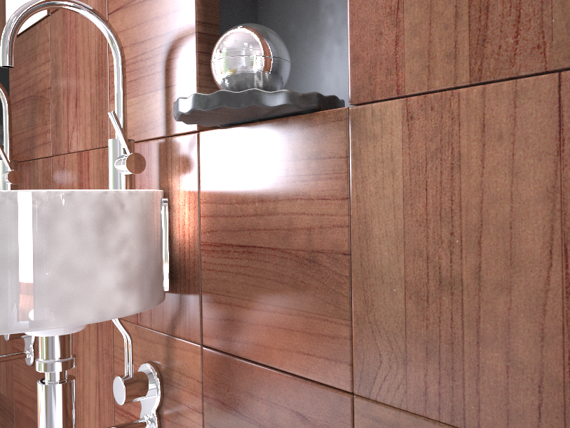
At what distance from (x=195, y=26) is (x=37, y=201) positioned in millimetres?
357

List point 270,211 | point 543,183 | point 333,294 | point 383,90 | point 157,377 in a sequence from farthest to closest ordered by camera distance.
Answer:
point 157,377 → point 270,211 → point 333,294 → point 383,90 → point 543,183

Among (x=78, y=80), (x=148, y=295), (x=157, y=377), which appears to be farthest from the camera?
(x=78, y=80)

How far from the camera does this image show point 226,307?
0.88 m

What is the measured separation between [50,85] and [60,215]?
77 cm

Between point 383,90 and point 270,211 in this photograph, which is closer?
point 383,90

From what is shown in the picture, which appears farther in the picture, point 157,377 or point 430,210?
point 157,377

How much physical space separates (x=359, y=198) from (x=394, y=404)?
217mm

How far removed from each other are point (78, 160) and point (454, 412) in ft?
3.17

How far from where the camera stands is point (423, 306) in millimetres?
608

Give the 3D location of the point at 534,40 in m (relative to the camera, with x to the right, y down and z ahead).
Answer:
(0.21, -0.14, 0.51)

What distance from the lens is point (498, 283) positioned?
1.77 ft

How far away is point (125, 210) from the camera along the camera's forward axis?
0.82 m

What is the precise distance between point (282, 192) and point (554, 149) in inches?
14.1

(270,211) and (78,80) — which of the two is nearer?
(270,211)

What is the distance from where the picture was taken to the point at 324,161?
713 millimetres

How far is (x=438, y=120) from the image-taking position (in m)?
0.59

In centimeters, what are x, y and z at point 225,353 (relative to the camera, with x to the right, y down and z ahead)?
(-8, 20, 89)

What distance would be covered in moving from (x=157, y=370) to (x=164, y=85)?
464 mm

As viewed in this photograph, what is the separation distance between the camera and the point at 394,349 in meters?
0.64

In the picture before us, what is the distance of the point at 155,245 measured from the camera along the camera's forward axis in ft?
2.94

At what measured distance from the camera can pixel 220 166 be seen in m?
0.88

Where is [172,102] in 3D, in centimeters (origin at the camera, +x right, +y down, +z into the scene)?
(-18, -18, 99)
